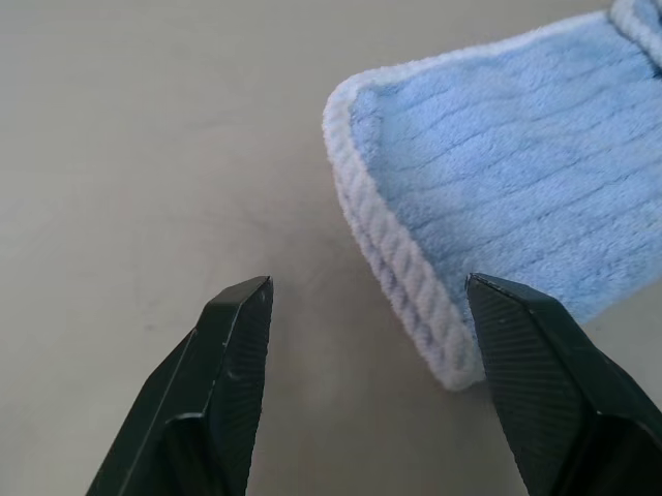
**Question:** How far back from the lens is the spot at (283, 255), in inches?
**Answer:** Estimated at 5.2 inches.

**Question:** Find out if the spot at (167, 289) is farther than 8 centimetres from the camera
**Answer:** yes

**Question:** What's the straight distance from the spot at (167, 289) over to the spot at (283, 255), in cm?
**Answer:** 3.7 centimetres

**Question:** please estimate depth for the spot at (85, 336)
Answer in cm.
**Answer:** 11.7 centimetres.

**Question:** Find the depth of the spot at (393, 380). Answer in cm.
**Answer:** The spot at (393, 380) sits about 11.4 centimetres away.

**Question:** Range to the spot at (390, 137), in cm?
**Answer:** 13.9 centimetres.

